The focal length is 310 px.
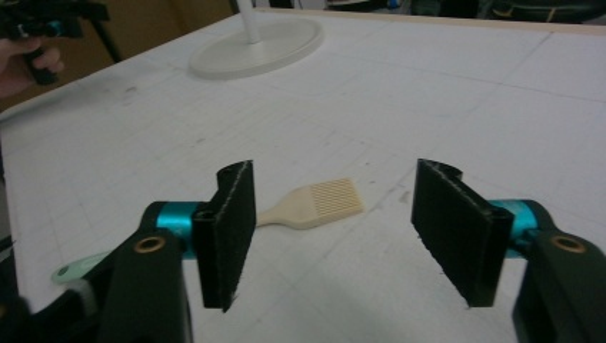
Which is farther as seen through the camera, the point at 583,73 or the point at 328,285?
the point at 583,73

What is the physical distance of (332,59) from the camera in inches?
15.31

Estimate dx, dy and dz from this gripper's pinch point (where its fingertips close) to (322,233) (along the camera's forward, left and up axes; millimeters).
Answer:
(72, -3, -31)

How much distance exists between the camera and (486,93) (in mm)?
260

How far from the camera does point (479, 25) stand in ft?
1.241

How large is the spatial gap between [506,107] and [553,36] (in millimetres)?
151

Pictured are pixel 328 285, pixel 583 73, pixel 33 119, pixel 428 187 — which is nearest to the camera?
pixel 428 187

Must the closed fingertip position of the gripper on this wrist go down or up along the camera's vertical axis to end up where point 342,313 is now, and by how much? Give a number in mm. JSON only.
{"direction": "down", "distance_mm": 61}

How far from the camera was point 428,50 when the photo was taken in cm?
35.1

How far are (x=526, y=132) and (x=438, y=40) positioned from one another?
198 mm

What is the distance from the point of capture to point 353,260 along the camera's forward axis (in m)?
0.166

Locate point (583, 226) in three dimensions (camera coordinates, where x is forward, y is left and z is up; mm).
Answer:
(153, -140, -28)

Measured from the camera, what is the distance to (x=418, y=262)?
0.158 m

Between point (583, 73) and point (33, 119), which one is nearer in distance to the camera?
point (583, 73)

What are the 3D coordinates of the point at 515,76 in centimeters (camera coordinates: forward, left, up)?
(27.2, -18.7, 8.4)

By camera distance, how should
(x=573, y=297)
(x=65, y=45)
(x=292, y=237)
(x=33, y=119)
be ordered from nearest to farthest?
(x=573, y=297) → (x=292, y=237) → (x=33, y=119) → (x=65, y=45)

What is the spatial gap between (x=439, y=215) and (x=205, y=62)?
0.431m

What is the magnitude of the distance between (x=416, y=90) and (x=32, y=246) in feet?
1.116

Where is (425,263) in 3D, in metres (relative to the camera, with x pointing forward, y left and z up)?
(0.157, -0.062, -0.047)

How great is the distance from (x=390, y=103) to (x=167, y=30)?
1.903 metres

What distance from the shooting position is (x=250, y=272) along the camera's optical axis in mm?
174

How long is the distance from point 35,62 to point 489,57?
0.560 m

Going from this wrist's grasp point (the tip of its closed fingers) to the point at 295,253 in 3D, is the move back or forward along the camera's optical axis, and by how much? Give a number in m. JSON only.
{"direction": "forward", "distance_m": 0.066}

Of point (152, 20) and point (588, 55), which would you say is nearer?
point (588, 55)

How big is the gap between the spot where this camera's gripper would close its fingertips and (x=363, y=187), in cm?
9.9

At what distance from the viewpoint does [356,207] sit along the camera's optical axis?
0.620 feet

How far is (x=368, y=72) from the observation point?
33.9 centimetres
